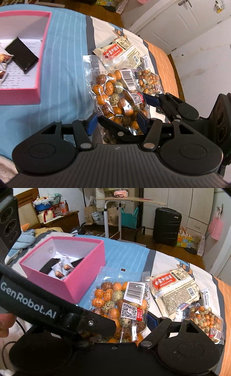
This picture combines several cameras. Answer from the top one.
distance camera to the small white packet @ <146, 62>:
41.3 centimetres
larger camera distance the point at <92, 63> or the white door @ <180, 21>:
the white door @ <180, 21>
distance between the small white packet @ <146, 62> and the white door @ <180, 21>:
127.1 centimetres
the point at <183, 162> camera distance:
4.0 centimetres
estimated depth of the point at <170, 84>:
54.7 centimetres
lens-to-point at <77, 30> distance:
33.6 centimetres
